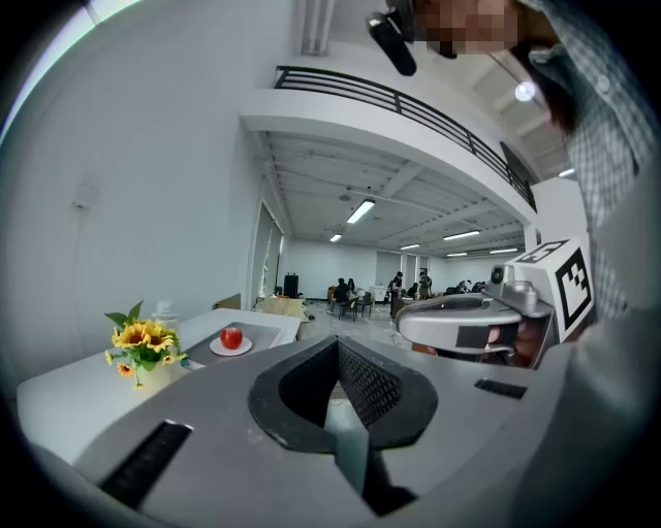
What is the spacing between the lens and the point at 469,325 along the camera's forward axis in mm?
90

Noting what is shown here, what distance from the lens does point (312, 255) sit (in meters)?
4.731

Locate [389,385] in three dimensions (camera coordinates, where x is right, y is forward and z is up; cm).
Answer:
(2.5, 5.6, -5.3)

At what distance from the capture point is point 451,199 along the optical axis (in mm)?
2466

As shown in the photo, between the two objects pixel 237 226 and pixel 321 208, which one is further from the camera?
pixel 321 208

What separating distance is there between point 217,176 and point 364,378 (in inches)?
58.02

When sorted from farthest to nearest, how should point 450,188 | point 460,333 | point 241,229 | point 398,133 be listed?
point 450,188 > point 241,229 > point 398,133 > point 460,333

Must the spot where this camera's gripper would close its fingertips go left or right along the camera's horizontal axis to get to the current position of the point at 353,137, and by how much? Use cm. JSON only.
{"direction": "right", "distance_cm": 18.7}

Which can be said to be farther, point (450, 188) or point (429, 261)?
point (429, 261)

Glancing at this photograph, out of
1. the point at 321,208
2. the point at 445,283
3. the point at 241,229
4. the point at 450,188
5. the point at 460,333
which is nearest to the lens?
the point at 460,333

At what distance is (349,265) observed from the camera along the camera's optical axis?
15.862 feet

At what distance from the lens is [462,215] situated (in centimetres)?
281.4

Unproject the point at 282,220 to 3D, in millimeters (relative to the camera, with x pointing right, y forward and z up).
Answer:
(-1363, 3977, 1186)

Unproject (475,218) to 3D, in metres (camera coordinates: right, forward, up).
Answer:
(3.407, 2.892, 1.113)

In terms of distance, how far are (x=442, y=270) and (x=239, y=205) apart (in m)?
5.632

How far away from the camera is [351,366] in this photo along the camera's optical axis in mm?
89

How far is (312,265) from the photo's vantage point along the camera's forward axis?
15.467 ft

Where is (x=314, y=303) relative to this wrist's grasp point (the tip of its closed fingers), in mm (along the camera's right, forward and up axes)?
(-599, 4654, -1182)

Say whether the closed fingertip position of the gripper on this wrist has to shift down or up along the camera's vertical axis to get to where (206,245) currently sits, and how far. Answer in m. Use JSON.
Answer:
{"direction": "up", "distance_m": 0.193}

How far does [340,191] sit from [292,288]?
3.065 m

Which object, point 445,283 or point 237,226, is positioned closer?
point 237,226

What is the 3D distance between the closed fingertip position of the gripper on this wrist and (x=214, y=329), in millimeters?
811

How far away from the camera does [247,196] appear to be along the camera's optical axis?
5.351 feet

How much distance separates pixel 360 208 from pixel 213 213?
2351 mm

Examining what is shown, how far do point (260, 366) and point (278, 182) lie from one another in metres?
3.014

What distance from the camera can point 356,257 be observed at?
488.0 centimetres

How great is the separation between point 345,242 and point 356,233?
0.462 metres
